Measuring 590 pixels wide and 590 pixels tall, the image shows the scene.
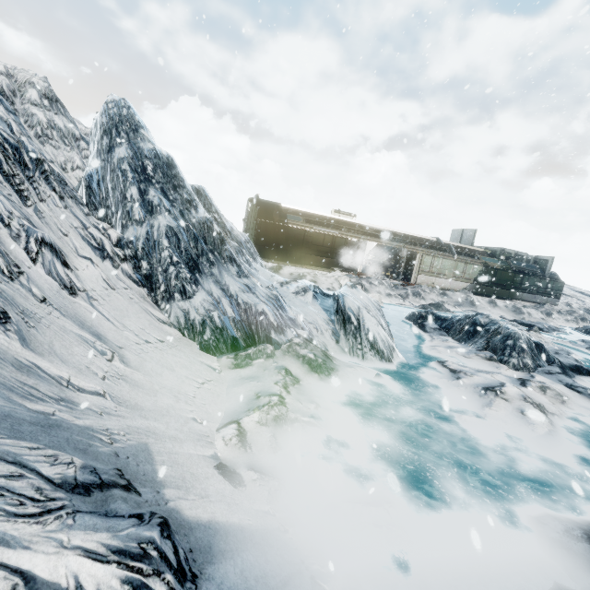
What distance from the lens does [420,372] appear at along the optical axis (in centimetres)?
702

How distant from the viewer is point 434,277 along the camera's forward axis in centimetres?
2612

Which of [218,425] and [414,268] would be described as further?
[414,268]

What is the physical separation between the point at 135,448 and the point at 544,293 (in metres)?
38.5

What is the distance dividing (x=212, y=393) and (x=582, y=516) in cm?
474

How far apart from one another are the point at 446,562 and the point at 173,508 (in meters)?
2.40

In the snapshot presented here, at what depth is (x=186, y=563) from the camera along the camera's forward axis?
190cm

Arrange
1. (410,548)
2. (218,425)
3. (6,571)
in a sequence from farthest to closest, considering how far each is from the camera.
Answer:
1. (218,425)
2. (410,548)
3. (6,571)

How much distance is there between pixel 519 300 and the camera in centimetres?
2939

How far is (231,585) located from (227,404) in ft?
7.44

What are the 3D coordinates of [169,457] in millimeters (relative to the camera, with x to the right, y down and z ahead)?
(-1177, 1522, 2760)

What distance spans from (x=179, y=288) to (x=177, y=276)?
0.26m

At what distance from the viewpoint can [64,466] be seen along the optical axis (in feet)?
6.42

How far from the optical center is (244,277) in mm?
7039

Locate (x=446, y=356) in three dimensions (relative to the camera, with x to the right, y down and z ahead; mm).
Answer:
(4434, 1792, 8625)

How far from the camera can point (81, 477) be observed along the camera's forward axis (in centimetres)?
197

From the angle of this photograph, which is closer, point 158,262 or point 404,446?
point 404,446

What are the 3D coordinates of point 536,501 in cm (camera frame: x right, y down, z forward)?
(299, 256, 366)

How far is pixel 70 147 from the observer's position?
26.5ft

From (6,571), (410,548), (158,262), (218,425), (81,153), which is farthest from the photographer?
(81,153)

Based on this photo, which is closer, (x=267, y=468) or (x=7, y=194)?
(x=267, y=468)

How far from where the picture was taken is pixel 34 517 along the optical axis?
1.52 meters

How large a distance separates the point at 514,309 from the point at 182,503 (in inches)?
1070
